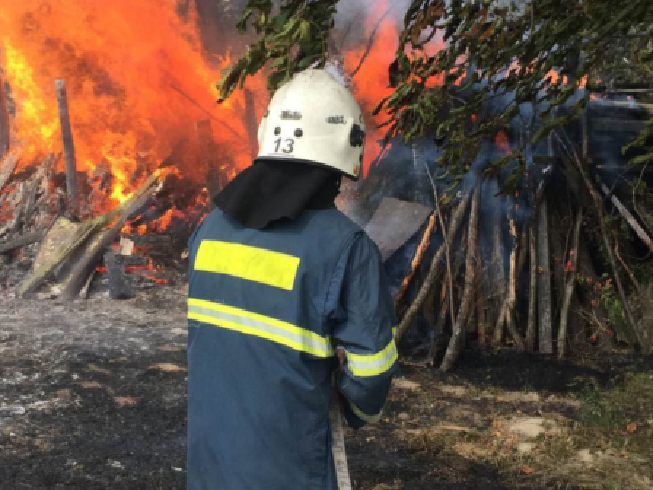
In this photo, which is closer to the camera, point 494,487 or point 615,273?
point 494,487

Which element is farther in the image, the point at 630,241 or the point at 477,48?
the point at 630,241

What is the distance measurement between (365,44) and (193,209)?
410cm

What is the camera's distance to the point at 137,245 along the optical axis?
36.8ft

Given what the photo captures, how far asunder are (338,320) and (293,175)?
0.51m

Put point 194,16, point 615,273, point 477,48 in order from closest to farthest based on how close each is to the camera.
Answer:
1. point 477,48
2. point 615,273
3. point 194,16

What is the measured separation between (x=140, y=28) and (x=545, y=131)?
11.0 metres

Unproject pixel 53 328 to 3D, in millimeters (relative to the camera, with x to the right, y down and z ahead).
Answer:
(-3408, 1046, 8477)

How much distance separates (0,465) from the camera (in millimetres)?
4773

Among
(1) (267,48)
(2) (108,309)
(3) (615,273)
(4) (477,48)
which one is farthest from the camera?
(2) (108,309)

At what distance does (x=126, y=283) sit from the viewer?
10387 millimetres

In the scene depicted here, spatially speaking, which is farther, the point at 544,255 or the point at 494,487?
the point at 544,255

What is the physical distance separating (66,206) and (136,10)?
4.01 metres

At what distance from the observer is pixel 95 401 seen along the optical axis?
6.17 m

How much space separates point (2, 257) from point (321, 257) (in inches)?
413

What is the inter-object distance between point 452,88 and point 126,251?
6039 millimetres

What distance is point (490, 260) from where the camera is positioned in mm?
7967

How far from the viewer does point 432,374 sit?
725cm

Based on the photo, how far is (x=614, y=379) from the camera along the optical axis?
6.84 metres

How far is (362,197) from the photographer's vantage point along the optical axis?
9.52 metres

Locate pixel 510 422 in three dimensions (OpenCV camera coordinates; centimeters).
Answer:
(157, 152, 601)

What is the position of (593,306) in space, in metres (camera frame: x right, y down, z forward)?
(2.93, 0.68, 7.76)

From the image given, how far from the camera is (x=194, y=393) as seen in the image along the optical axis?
7.93ft
